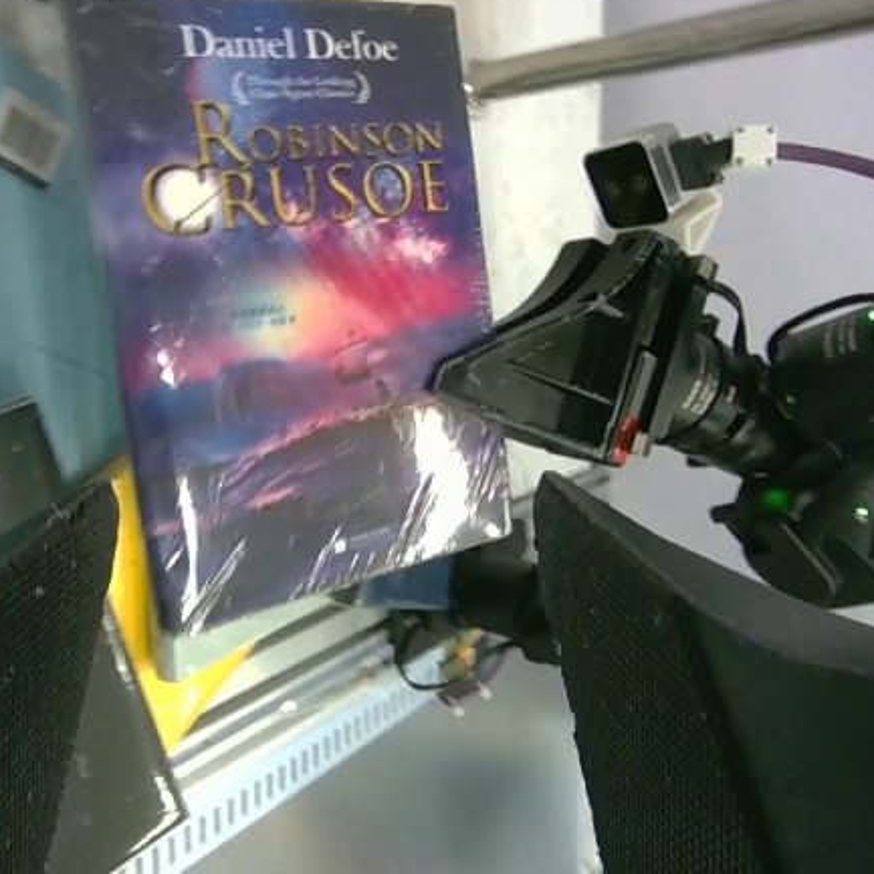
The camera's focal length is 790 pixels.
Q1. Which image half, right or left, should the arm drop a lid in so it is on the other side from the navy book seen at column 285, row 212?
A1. Right.

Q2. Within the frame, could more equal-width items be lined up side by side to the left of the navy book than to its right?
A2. No.

